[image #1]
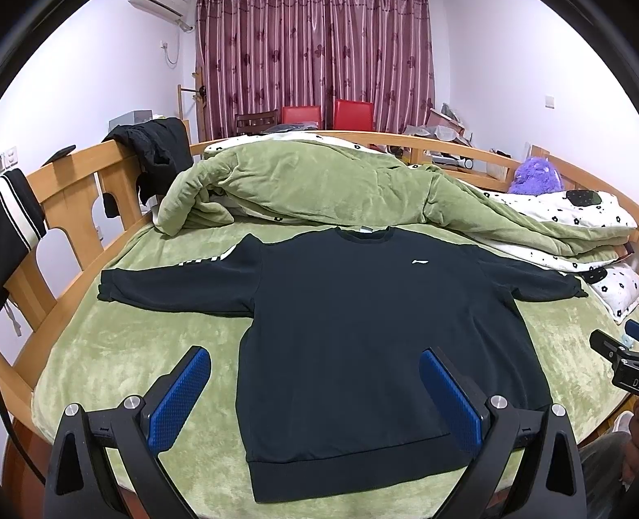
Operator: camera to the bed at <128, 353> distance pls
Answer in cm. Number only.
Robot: 34.6
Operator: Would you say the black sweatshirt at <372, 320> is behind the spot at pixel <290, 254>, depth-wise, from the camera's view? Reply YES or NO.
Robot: NO
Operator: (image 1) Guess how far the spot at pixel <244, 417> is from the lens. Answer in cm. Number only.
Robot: 26.4
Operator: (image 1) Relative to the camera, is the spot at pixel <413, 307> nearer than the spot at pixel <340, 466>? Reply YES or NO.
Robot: NO
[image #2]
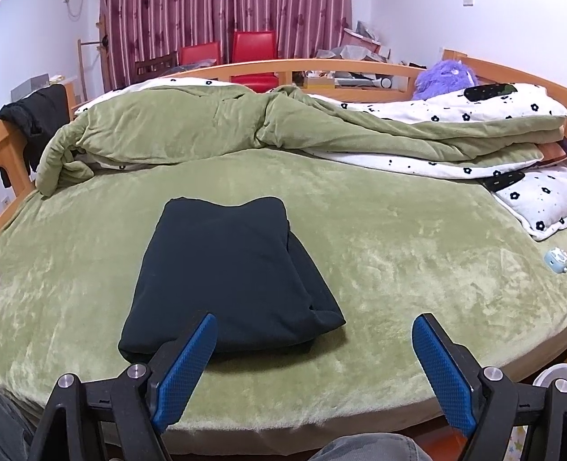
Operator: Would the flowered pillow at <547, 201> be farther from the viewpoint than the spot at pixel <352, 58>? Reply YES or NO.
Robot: NO
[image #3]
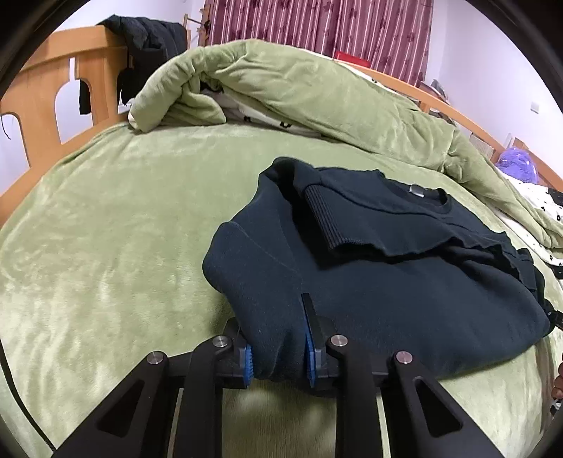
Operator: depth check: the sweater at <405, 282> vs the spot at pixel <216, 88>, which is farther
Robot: spot at pixel <216, 88>
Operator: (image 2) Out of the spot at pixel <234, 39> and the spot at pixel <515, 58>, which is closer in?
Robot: spot at pixel <515, 58>
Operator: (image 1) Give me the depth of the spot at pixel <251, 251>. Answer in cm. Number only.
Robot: 58.2
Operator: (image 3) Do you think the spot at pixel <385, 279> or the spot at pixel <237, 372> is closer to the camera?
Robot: spot at pixel <237, 372>
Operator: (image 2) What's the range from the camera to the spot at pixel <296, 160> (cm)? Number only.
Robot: 76.3
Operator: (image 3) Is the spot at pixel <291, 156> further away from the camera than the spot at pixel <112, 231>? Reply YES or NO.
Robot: YES
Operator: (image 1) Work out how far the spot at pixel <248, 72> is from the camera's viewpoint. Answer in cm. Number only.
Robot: 185.2
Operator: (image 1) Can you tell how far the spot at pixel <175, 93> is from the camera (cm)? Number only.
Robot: 164.3
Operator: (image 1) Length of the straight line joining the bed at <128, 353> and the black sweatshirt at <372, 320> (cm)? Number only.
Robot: 46.9
